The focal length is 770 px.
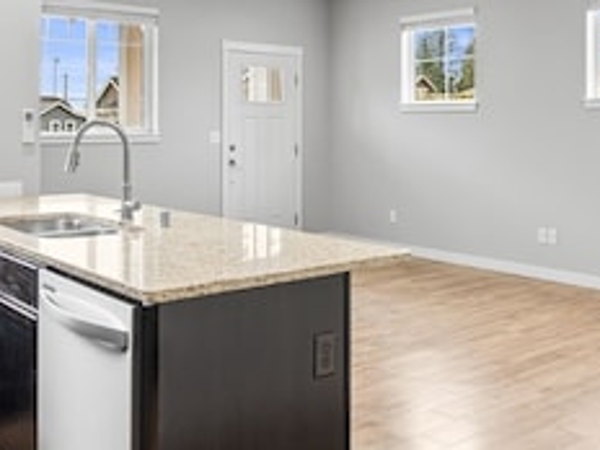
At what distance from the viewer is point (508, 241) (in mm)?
6822

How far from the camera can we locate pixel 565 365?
170 inches

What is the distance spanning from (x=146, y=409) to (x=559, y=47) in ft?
17.6

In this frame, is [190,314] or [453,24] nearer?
[190,314]

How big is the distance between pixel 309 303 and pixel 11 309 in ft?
3.54

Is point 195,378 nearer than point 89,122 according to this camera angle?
Yes

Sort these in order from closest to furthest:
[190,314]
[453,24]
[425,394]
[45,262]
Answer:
[190,314] < [45,262] < [425,394] < [453,24]

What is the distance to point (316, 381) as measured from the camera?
2167 millimetres

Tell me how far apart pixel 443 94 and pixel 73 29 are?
3.47m

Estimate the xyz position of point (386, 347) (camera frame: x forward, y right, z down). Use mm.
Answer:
(4631, 496, 694)

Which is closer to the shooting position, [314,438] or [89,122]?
[314,438]

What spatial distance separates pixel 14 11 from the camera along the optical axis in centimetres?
376

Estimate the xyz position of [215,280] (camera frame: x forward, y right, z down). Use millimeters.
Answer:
(1869, -205, 126)

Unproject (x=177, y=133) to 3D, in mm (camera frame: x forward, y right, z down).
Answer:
(7139, -1165, -882)

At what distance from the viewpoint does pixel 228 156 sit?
7544mm

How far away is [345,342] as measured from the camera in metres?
2.23

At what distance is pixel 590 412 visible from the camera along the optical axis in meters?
3.66

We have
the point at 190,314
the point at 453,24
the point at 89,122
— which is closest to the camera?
the point at 190,314

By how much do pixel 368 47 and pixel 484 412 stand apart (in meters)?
5.03

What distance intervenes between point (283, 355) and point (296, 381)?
0.28 ft

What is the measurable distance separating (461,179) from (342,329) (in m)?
5.14

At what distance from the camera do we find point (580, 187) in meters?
6.26

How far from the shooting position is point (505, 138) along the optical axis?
6.73 meters
